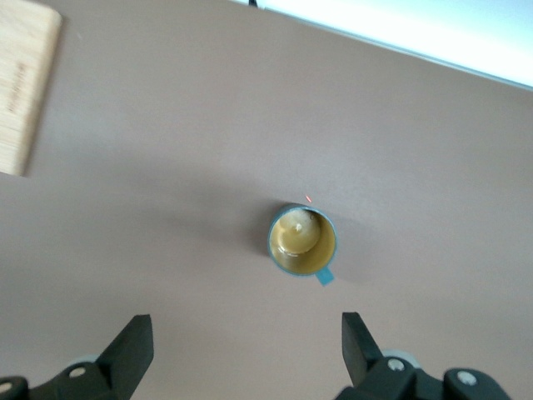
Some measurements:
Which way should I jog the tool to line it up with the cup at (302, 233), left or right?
right
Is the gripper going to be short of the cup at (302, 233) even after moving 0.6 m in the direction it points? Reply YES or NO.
NO
